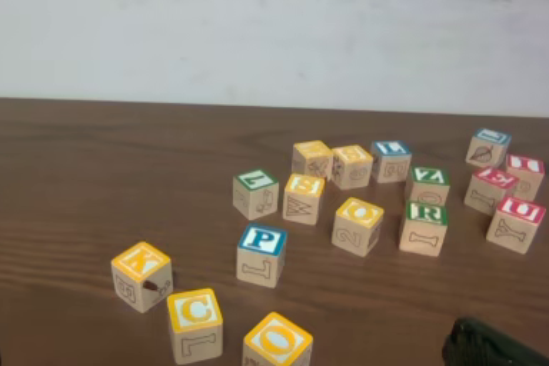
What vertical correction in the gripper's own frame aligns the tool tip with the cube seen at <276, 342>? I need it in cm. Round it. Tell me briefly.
It's 12 cm down in the gripper's frame.
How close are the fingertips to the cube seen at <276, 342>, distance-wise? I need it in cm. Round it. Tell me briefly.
It's 18 cm.
